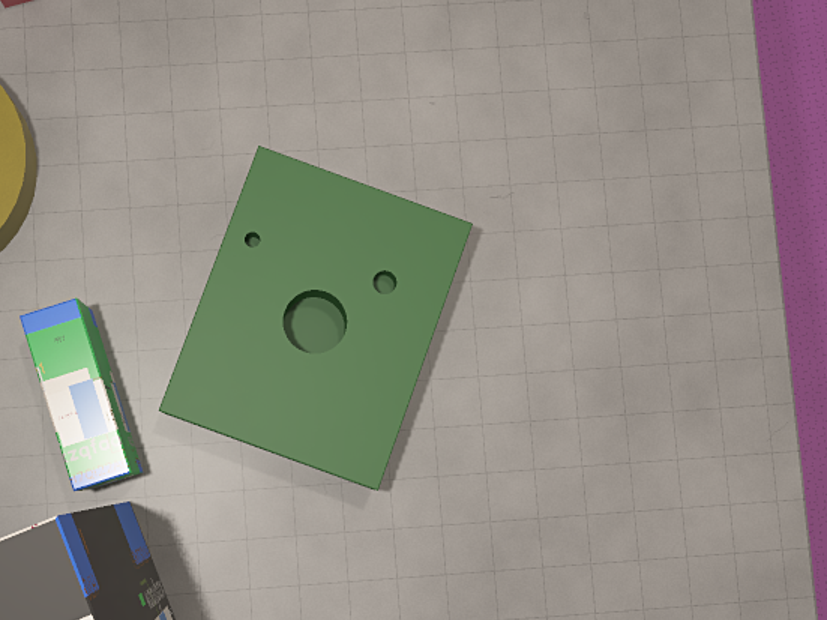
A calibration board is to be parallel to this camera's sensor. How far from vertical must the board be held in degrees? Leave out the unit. 80
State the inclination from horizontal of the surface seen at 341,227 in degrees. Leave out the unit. 0
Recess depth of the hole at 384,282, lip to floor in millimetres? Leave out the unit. 12
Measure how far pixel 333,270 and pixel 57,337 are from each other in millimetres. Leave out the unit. 122
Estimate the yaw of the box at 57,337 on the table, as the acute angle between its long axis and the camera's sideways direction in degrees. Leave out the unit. 71
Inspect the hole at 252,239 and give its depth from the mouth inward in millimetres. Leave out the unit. 12
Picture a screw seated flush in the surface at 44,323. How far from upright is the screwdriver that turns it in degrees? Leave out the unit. 0
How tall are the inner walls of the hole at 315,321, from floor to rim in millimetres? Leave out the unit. 22
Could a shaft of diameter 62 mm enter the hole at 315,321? no
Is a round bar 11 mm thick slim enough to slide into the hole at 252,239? no
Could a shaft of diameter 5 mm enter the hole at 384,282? yes
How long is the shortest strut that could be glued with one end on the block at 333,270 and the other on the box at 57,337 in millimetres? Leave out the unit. 18
